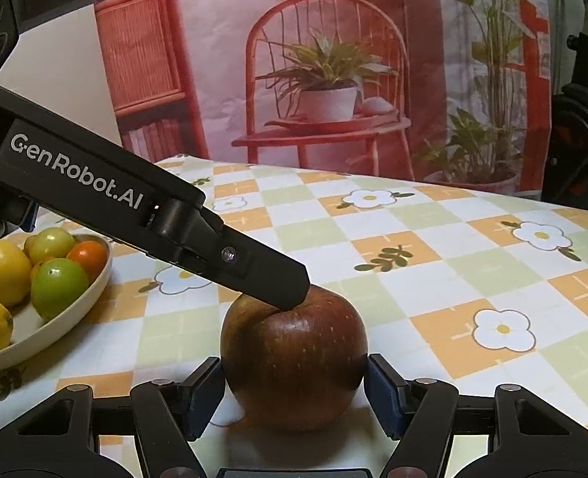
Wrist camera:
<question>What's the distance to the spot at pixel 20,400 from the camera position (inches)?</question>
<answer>Around 7.3 inches</answer>
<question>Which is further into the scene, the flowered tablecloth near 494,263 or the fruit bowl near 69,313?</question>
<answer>The flowered tablecloth</answer>
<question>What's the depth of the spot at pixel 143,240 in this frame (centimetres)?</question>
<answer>Around 8.6 centimetres</answer>
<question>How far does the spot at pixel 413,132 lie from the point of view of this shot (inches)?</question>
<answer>Around 38.6 inches</answer>
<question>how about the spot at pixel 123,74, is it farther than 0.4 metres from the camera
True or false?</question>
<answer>True</answer>
